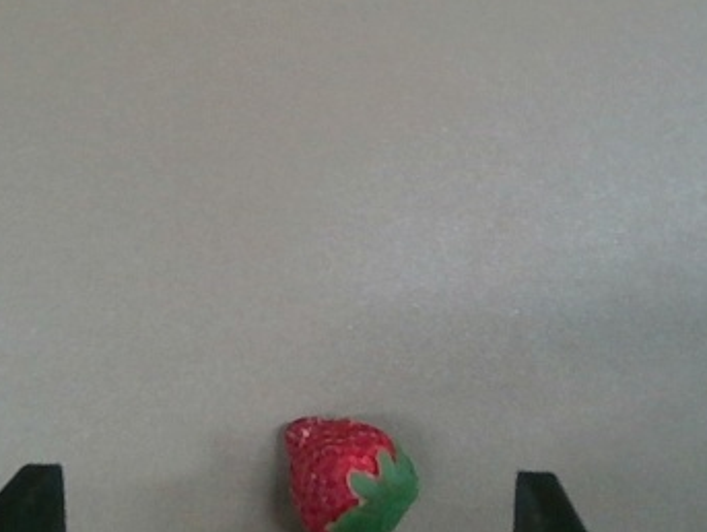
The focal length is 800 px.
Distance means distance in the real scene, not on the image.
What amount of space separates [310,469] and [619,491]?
0.094 metres

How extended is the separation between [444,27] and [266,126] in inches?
2.57

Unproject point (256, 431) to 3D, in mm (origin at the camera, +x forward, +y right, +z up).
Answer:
(222, -27, -45)

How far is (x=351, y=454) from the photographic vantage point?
0.197 metres

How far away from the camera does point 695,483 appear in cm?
23.8

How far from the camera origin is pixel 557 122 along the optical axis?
24.9 centimetres

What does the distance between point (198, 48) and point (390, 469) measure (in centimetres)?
13.3

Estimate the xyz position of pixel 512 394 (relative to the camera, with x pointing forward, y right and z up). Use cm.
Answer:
(23.4, 4.6, -3.7)

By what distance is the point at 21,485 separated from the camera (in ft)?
0.461

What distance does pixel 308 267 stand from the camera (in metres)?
0.231

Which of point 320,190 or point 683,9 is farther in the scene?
point 683,9

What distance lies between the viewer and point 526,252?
24.1 cm

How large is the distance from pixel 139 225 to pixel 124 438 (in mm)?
58

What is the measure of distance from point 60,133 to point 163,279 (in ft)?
0.171

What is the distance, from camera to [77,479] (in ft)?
0.702

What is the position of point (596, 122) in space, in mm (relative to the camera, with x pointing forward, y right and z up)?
(251, 77, 45)

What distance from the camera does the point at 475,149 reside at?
0.244 m

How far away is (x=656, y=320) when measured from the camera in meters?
0.244

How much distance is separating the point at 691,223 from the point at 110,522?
192 millimetres

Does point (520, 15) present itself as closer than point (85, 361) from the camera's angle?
No
